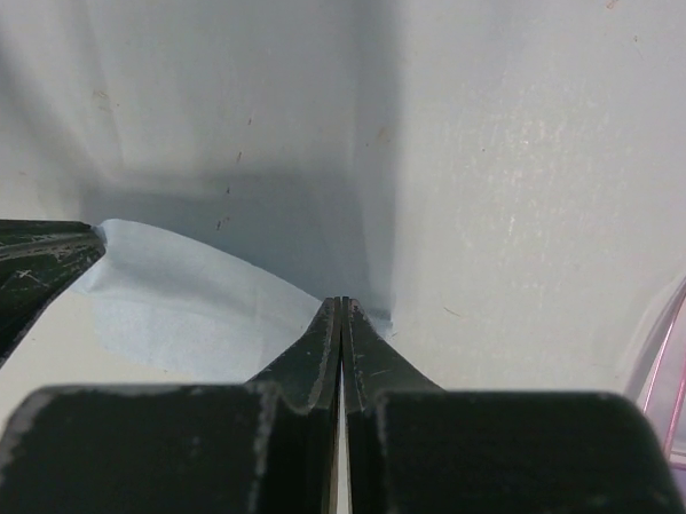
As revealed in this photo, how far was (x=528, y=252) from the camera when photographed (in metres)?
0.17

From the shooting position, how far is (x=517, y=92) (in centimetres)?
14.5

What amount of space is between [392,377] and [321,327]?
34 mm

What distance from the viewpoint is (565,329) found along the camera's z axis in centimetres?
18.2

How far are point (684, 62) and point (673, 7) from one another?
16mm

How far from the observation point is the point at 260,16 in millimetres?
146

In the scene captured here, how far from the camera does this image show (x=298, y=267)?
18.7 cm

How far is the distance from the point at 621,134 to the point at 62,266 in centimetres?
19.8

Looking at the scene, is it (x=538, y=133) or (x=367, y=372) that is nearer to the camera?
(x=367, y=372)

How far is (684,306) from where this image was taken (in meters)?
0.17

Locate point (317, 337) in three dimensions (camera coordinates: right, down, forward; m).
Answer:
(-0.006, 0.019, 0.105)

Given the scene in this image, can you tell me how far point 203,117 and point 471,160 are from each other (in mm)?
98

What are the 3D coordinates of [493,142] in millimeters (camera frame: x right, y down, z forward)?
(52, -39, 153)

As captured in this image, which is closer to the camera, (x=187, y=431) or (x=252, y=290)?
(x=187, y=431)

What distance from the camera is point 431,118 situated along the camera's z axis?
152mm

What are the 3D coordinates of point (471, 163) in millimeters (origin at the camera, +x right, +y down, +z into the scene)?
(45, -33, 157)

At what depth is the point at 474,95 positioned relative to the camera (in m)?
0.15

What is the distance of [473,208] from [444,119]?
0.113 ft

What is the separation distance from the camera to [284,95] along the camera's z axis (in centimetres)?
15.6

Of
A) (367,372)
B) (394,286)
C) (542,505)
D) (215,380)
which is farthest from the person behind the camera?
(215,380)

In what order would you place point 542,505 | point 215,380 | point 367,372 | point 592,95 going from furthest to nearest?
point 215,380 → point 592,95 → point 367,372 → point 542,505

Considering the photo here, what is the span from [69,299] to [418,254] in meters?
0.17

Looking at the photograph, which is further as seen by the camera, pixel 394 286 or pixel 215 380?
pixel 215 380
